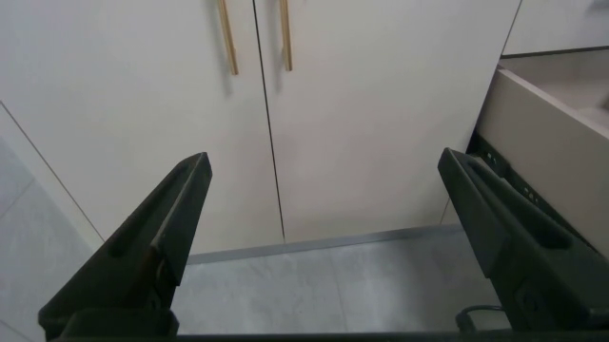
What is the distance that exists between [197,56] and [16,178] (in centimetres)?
36.6

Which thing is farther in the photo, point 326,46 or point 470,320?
point 470,320

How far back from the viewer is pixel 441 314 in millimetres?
739

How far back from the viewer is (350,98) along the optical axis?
535 mm

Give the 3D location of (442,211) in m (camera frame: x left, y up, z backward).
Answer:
(-0.348, -0.095, -0.771)

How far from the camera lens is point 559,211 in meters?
0.47

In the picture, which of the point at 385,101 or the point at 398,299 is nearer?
the point at 385,101

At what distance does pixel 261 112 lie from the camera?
1.726 feet

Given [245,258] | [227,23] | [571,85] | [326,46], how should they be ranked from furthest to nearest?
[245,258]
[571,85]
[326,46]
[227,23]

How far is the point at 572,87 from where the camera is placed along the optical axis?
2.070 feet

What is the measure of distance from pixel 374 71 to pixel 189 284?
680 millimetres

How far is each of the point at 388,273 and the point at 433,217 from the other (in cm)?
18.7

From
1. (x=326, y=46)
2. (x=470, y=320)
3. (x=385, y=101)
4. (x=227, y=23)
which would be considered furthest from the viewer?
(x=470, y=320)

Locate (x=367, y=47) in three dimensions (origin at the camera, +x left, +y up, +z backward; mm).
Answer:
(-103, 193, -481)

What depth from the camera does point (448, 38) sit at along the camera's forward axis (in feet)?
1.61

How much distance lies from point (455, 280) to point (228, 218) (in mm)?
592

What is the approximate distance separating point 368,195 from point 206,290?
47.4 cm

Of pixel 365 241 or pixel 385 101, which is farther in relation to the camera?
pixel 365 241

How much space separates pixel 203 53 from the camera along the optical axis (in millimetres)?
452

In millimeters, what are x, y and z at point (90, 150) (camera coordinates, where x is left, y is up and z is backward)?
(347, 36, -522)

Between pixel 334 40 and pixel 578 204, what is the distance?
420mm

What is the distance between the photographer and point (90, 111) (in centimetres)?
48.0

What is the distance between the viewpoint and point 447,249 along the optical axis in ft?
2.84
